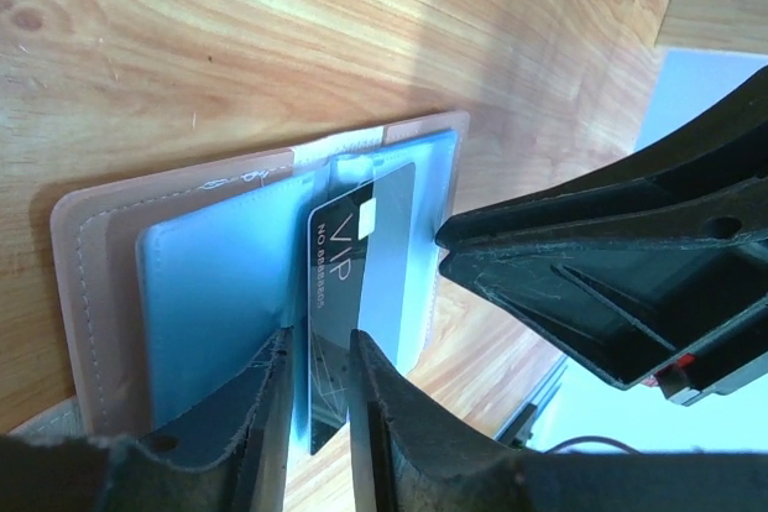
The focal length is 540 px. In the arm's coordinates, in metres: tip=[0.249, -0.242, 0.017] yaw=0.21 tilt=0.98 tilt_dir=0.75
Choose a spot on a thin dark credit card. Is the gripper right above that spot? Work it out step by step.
Thin dark credit card: pixel (359, 224)
Where the gripper would land: (316, 337)
Error right in the picture ≈ 0.019 m
Error up in the picture ≈ 0.028 m
Picture right, in the arm's axes = (cos(yaw), sin(yaw)) = (cos(0.21), sin(0.21)) = (0.978, 0.208)
Picture up, in the arm's axes = (-sin(yaw), cos(yaw)) = (-0.208, 0.978)
Move = error right * picture right + error up * picture up = 0.019 * (0.978, 0.208) + 0.028 * (-0.208, 0.978) = (0.013, 0.031) m
Target = tip + move = (0.249, -0.242) + (0.013, 0.031) = (0.262, -0.211) m
Length of the move = sqrt(0.013^2 + 0.031^2) = 0.034 m
Lined up (within 0.02 m)? 0.034 >= 0.02, so no
